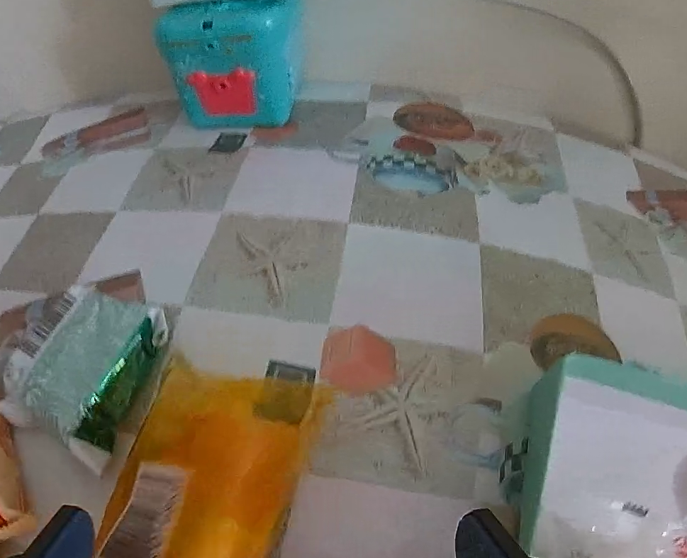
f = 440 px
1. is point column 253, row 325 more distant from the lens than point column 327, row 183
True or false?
False.
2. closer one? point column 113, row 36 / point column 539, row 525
Point column 539, row 525.
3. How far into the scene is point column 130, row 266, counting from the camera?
About 0.204 metres.
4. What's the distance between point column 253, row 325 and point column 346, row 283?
About 0.046 metres.
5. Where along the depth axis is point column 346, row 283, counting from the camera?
About 0.197 metres.
